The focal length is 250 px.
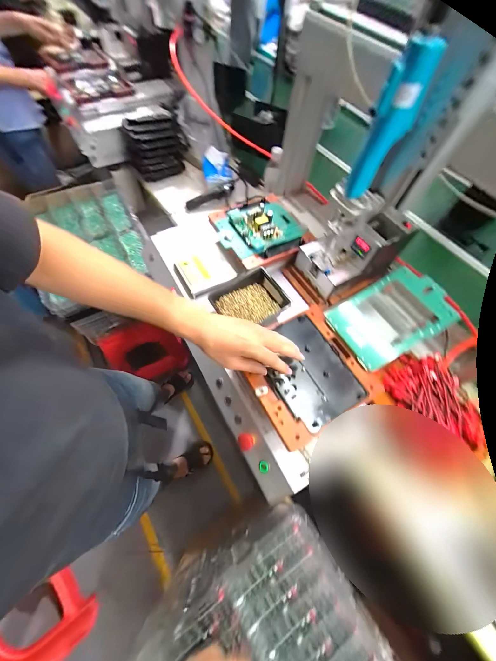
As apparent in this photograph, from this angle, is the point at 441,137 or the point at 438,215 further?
the point at 438,215

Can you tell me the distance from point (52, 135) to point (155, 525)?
6.400 feet

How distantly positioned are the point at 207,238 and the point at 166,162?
350 millimetres

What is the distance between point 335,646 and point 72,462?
567mm

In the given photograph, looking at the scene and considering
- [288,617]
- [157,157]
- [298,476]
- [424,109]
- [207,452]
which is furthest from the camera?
[207,452]

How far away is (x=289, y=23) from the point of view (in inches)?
61.79

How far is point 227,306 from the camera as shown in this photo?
520mm

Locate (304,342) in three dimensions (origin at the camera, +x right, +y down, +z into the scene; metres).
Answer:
(0.107, 0.022, 0.466)

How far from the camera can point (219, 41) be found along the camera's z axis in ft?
5.214

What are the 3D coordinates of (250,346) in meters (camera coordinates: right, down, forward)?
(0.003, 0.022, 0.355)

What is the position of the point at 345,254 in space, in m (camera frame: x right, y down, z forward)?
(0.207, -0.162, 0.529)

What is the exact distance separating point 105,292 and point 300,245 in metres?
0.405

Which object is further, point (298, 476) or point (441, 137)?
point (298, 476)

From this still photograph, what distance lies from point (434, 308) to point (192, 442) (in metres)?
1.175

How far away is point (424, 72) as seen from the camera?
25.4 cm

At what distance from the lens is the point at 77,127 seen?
923 mm

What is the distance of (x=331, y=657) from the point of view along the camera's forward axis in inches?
16.93

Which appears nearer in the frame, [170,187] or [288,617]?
[288,617]

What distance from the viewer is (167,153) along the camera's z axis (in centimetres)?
96.3

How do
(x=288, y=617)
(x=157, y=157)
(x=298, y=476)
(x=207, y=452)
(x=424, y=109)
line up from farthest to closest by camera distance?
(x=207, y=452) → (x=157, y=157) → (x=288, y=617) → (x=298, y=476) → (x=424, y=109)

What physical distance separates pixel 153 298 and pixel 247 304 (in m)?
0.210

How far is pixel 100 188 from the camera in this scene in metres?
0.970

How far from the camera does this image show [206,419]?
4.456ft
